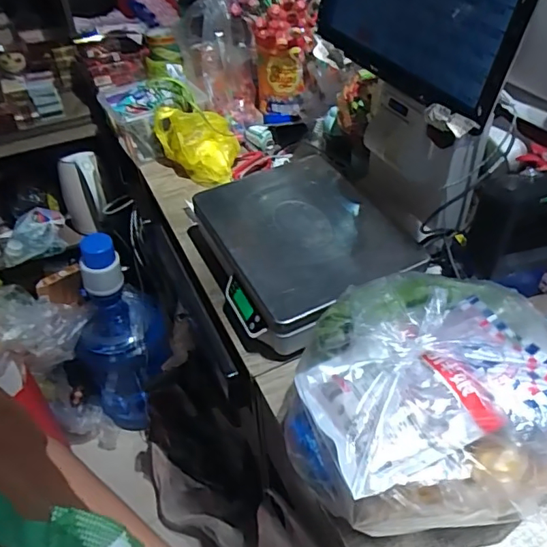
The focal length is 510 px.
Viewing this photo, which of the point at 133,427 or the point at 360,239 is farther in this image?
the point at 133,427

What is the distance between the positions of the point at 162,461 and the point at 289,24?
3.576ft

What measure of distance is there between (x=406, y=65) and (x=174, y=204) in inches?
22.06

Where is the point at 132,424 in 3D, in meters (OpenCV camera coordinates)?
(-0.432, 0.463, 1.615)

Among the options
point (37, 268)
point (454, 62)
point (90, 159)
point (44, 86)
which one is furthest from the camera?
point (37, 268)

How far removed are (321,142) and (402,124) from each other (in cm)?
39.1

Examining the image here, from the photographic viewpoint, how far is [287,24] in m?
1.143

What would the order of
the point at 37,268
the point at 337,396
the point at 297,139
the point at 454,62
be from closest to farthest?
the point at 337,396
the point at 454,62
the point at 297,139
the point at 37,268

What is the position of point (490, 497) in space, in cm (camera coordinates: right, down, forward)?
(20.5, 21.1, 48.1)

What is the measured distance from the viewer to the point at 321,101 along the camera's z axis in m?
1.114

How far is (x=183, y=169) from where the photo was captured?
3.617ft

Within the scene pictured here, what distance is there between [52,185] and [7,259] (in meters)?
0.242

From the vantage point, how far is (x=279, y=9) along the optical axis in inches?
43.80

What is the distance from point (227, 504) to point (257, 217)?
702 millimetres

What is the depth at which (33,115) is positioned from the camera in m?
1.279

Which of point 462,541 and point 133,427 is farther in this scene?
point 133,427

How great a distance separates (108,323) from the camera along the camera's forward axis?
1421mm

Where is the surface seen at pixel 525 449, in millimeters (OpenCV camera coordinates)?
(236, 164, 473)

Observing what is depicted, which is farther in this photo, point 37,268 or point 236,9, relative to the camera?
point 37,268

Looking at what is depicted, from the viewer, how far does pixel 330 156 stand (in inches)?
42.39

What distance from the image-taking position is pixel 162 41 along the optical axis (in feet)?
4.420

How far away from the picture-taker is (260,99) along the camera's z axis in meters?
1.257

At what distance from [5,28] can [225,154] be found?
83.6 centimetres
